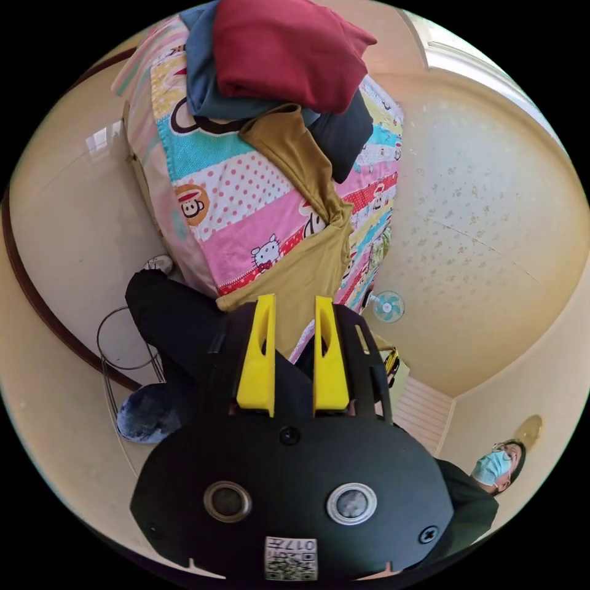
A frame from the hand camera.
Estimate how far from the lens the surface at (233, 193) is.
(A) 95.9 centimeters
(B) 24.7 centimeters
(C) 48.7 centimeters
B

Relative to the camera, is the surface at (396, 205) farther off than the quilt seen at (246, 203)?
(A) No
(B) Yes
B

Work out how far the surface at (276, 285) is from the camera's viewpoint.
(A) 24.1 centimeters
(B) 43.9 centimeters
B

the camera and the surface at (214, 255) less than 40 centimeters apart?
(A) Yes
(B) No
A

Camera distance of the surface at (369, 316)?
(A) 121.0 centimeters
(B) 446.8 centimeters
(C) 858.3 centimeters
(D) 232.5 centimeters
D

